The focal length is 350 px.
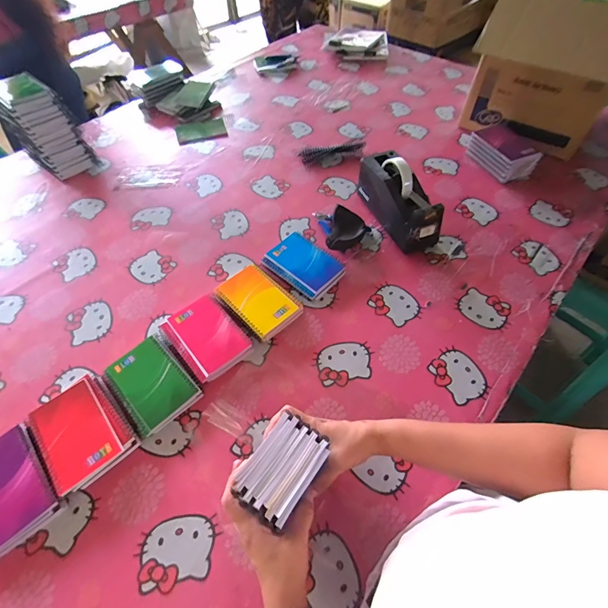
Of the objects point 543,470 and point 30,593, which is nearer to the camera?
point 543,470

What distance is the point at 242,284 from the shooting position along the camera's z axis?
0.612 meters

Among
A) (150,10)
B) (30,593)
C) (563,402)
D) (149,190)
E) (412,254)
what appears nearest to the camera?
(30,593)

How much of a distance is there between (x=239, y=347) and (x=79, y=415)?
23.3cm

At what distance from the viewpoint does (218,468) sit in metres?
0.463

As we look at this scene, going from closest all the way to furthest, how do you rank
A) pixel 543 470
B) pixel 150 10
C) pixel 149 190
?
pixel 543 470 < pixel 149 190 < pixel 150 10

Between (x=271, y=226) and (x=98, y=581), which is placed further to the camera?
(x=271, y=226)

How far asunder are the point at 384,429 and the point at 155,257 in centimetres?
52.1

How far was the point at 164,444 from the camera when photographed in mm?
485

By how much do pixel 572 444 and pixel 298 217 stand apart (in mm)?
579

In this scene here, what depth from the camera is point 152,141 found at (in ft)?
3.037

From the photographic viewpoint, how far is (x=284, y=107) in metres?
0.997

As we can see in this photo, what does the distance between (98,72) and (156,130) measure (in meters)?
1.782

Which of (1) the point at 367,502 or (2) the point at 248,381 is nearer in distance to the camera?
(1) the point at 367,502

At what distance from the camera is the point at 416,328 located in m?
0.582

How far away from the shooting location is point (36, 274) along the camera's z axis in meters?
0.661

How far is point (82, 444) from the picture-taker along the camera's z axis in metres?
0.463

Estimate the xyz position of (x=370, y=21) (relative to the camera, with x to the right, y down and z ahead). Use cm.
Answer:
(37.2, -159.0, 199.1)

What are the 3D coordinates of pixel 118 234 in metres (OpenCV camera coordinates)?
(-0.378, -0.140, 0.719)

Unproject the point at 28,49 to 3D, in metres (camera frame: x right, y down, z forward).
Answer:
(-1.000, -0.923, 1.283)

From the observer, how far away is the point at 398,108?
3.317 ft

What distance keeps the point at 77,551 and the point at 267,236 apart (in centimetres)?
55.2

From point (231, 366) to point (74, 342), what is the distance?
10.50 inches
